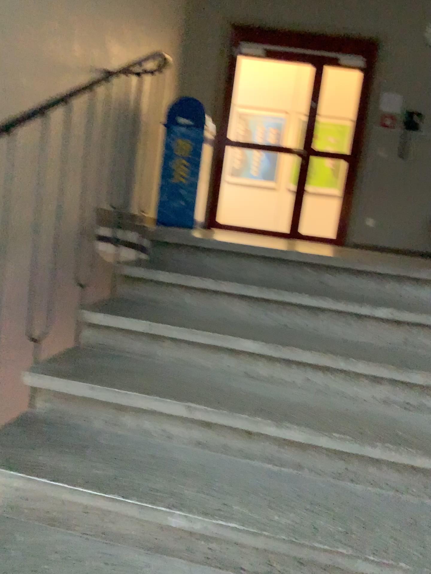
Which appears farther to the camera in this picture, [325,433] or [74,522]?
[325,433]

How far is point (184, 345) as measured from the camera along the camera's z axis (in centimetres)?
186

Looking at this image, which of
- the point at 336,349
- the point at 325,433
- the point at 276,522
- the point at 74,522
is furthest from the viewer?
the point at 336,349

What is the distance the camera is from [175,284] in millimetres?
2164

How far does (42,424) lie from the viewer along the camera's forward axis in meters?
1.58

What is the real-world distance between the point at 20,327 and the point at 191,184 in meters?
2.34

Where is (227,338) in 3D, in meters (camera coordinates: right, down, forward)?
(0.05, 0.22, 1.81)

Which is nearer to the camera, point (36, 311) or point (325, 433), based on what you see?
point (325, 433)

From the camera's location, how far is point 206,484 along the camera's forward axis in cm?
136

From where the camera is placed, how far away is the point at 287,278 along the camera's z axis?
2229 millimetres

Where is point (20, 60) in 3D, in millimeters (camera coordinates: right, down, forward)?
(-831, -942, 2047)

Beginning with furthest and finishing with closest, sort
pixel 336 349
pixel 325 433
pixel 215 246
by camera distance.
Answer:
1. pixel 215 246
2. pixel 336 349
3. pixel 325 433

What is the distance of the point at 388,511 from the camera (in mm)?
1330

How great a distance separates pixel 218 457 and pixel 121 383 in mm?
419

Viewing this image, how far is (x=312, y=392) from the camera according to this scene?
1.72 m

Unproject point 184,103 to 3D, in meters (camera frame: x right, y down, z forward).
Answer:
(-0.26, -1.52, 4.11)

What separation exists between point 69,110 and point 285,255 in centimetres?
142

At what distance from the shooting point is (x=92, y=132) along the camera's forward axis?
291 cm

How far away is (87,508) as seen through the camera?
1.30m

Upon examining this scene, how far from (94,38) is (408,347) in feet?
7.32

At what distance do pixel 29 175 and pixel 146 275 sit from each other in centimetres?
73

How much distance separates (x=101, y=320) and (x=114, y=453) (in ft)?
2.03
